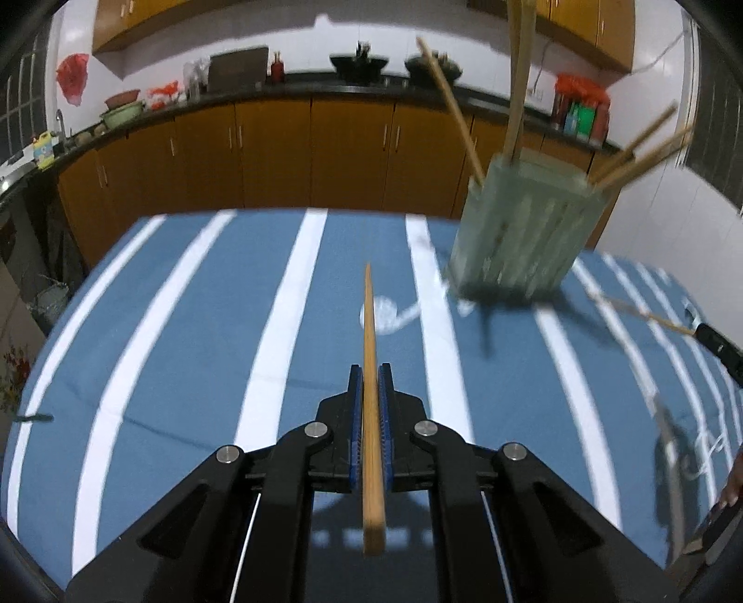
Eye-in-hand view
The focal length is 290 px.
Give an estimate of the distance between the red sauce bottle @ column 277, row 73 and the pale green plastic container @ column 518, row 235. Close to 185.4 centimeters.
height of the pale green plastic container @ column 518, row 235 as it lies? It's 14.3 centimeters tall.
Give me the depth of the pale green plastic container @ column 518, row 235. About 22.3 centimeters.
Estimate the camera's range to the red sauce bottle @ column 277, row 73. Somewhere near 128.3 centimeters.
